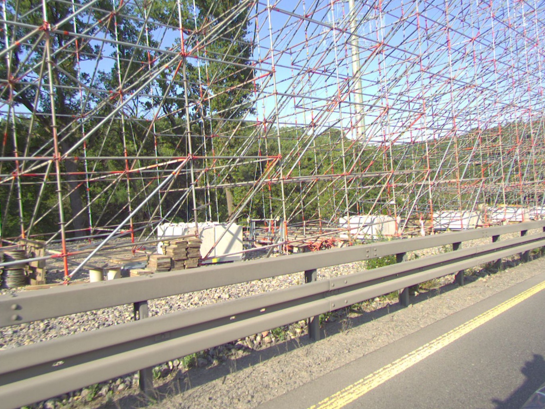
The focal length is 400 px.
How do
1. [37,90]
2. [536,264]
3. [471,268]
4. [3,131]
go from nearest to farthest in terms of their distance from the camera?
[37,90] < [471,268] < [536,264] < [3,131]

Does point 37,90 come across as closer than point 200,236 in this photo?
Yes

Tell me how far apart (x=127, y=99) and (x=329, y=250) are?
6973 millimetres

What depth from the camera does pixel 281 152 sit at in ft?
31.6

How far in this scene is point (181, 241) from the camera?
24.3 ft

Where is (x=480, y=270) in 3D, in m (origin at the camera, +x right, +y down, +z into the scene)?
(3.93, 1.20, 8.12)

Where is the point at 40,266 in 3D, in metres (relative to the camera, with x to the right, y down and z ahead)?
(-5.22, 1.36, 8.47)

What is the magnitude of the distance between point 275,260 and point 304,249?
2698mm

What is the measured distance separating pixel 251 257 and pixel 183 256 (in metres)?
2.98

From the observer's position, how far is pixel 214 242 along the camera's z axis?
931cm

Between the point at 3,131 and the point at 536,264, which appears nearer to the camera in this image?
the point at 536,264

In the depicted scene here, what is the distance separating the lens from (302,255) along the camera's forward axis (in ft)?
32.9

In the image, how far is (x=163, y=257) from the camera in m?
7.16

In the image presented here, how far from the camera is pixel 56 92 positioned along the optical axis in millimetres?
5998

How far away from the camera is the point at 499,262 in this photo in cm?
836

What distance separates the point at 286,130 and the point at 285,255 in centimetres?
796

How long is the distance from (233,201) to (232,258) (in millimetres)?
20784

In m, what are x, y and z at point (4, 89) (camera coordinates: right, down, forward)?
(-6.28, -2.59, 8.64)

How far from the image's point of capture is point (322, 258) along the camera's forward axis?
10.4 meters

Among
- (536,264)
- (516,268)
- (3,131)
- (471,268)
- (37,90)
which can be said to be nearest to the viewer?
(37,90)

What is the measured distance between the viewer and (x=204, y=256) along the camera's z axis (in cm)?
891

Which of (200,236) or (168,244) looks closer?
(168,244)

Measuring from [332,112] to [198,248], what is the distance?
5551 mm
